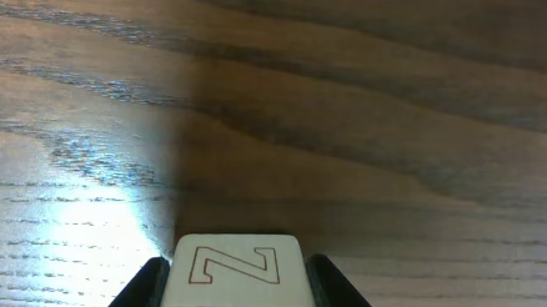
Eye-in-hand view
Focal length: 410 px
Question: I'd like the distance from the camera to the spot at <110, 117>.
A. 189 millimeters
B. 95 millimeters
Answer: B. 95 millimeters

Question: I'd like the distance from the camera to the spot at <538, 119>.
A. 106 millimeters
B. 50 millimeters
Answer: A. 106 millimeters

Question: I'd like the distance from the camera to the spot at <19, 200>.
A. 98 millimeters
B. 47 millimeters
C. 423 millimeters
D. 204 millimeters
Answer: A. 98 millimeters

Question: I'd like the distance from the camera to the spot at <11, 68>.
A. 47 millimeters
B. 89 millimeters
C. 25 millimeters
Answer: B. 89 millimeters

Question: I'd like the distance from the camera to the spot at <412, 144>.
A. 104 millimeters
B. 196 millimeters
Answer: A. 104 millimeters

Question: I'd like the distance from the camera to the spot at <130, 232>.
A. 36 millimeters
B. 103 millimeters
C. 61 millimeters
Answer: B. 103 millimeters

